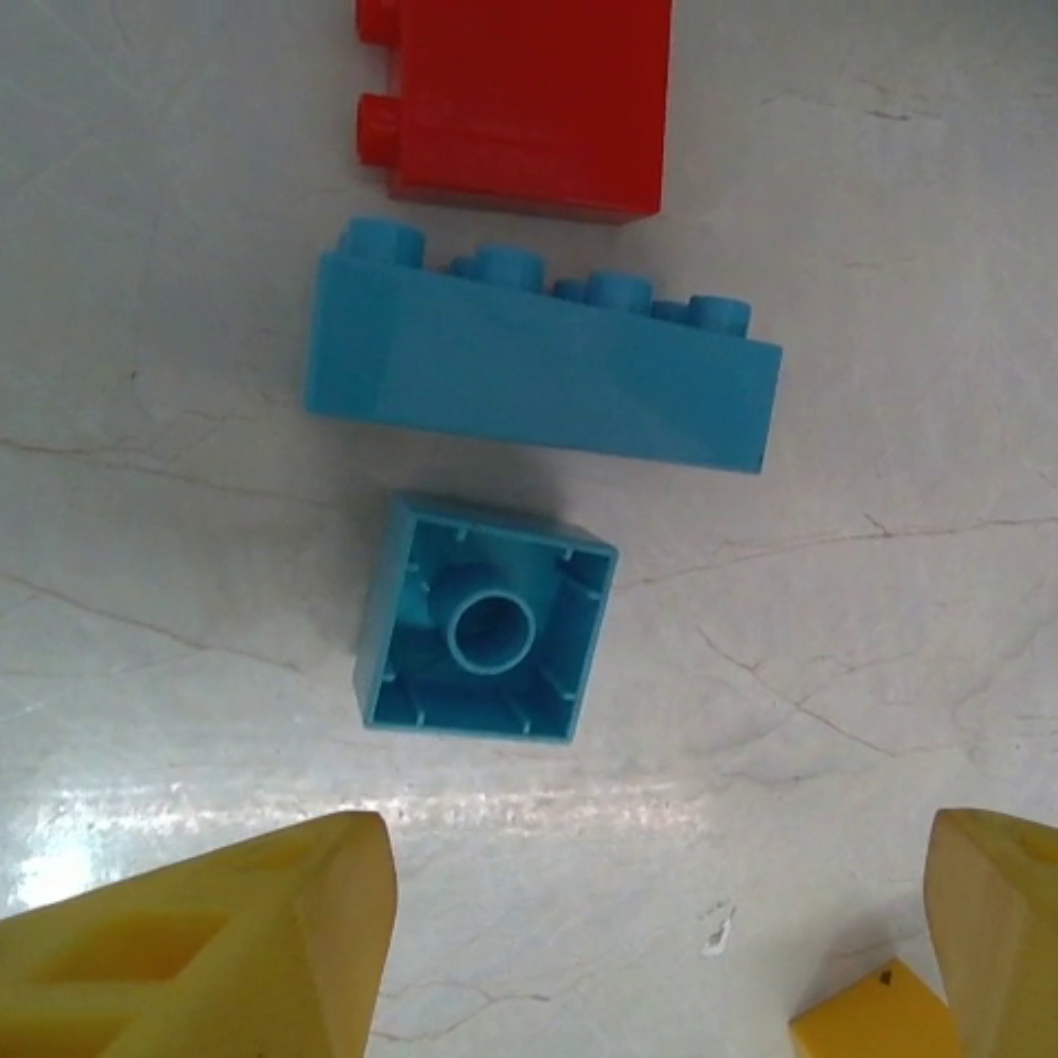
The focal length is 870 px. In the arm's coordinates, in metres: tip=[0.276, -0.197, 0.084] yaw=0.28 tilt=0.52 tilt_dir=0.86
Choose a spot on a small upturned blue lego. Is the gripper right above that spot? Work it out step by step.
Small upturned blue lego: at (488, 644)
Spot straight below the gripper: (530, 718)
Error right in the image ≈ -0.005 m
Error up in the image ≈ 0.012 m
Image right, in the arm's axes = (cos(yaw), sin(yaw)) = (cos(0.28), sin(0.28)) = (0.961, 0.276)
Image up, in the arm's axes = (-sin(yaw), cos(yaw)) = (-0.276, 0.961)
Move = error right · image right + error up · image up = -0.005 · (0.961, 0.276) + 0.012 · (-0.276, 0.961) = (-0.008, 0.010) m
Goal = tip + move = (0.276, -0.197) + (-0.008, 0.010) = (0.268, -0.187) m
Length of the move = √((-0.008)² + 0.010²) = 0.013 m
Lined up (within 0.02 m)? 0.013 < 0.02, so yes
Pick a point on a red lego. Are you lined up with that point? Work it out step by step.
Red lego: at (510, 100)
Spot straight below the gripper: (530, 718)
Error right in the image ≈ 0.001 m
Error up in the image ≈ 0.089 m
Image right, in the arm's axes = (cos(yaw), sin(yaw)) = (cos(0.28), sin(0.28)) = (0.961, 0.276)
Image up, in the arm's axes = (-sin(yaw), cos(yaw)) = (-0.276, 0.961)
Move = error right · image right + error up · image up = 0.001 · (0.961, 0.276) + 0.089 · (-0.276, 0.961) = (-0.024, 0.086) m
Goal = tip + move = (0.276, -0.197) + (-0.024, 0.086) = (0.252, -0.111) m
Length of the move = √((-0.024)² + 0.086²) = 0.089 m
Lined up (within 0.02 m)? 0.089 ≥ 0.02, so no
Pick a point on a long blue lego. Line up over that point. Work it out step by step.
Long blue lego: at (543, 366)
Spot straight below the gripper: (530, 718)
Error right in the image ≈ -0.001 m
Error up in the image ≈ 0.052 m
Image right, in the arm's axes = (cos(yaw), sin(yaw)) = (cos(0.28), sin(0.28)) = (0.961, 0.276)
Image up, in the arm's axes = (-sin(yaw), cos(yaw)) = (-0.276, 0.961)
Move = error right · image right + error up · image up = -0.001 · (0.961, 0.276) + 0.052 · (-0.276, 0.961) = (-0.015, 0.050) m
Goal = tip + move = (0.276, -0.197) + (-0.015, 0.050) = (0.261, -0.147) m
Length of the move = √((-0.015)² + 0.050²) = 0.052 m
Lined up already (within 0.02 m)? 0.052 ≥ 0.02, so no
